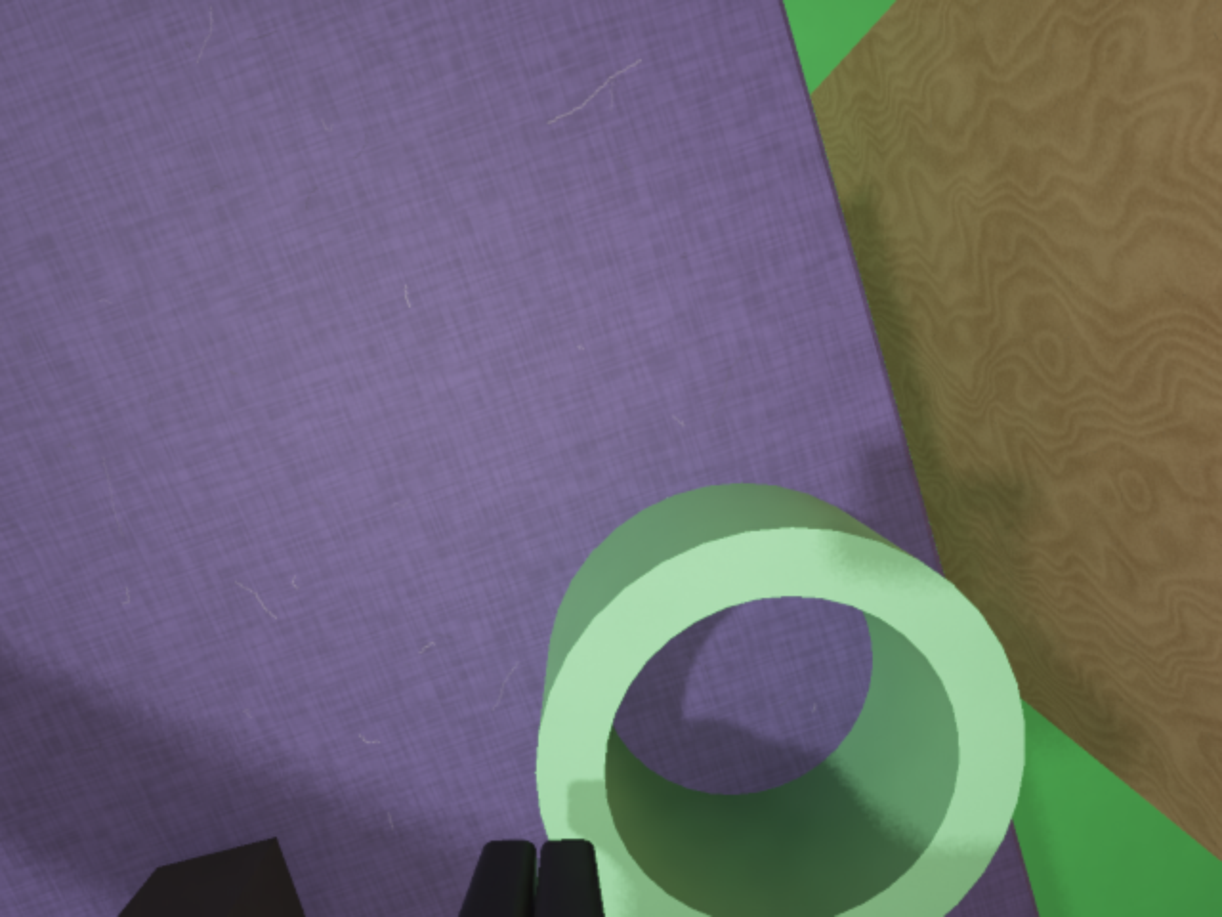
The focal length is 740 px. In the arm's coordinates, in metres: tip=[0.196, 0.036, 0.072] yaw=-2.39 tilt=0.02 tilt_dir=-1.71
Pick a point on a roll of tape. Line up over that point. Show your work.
Roll of tape: at (831, 822)
Spot straight below the gripper: (547, 773)
Gap right in the picture ≈ 0.070 m
Gap up in the picture ≈ -0.032 m
Picture right, in the arm's axes = (cos(yaw), sin(yaw)) = (cos(-2.39), sin(-2.39)) = (-0.731, -0.683)
Picture up, in the arm's axes = (-sin(yaw), cos(yaw)) = (0.683, -0.731)
Move = gap right × picture right + gap up × picture up = 0.070 × (-0.731, -0.683) + (-0.032) × (0.683, -0.731) = (-0.073, -0.024) m
New position = tip + move = (0.196, 0.036) + (-0.073, -0.024) = (0.123, 0.012) m
Distance to move = √((-0.073)² + (-0.024)²) = 0.077 m
Lined up already (within 0.02 m)? 0.077 ≥ 0.02, so no
